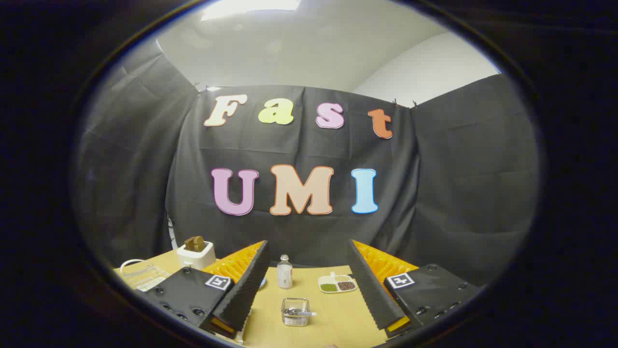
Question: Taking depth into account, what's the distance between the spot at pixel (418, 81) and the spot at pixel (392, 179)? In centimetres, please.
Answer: 145.3

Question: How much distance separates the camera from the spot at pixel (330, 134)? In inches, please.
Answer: 40.7

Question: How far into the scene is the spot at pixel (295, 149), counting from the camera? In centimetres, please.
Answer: 96.1

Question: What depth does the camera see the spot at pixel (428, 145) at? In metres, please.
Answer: 0.980

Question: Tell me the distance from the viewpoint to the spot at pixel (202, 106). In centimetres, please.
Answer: 92.6

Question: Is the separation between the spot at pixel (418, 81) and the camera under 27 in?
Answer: no

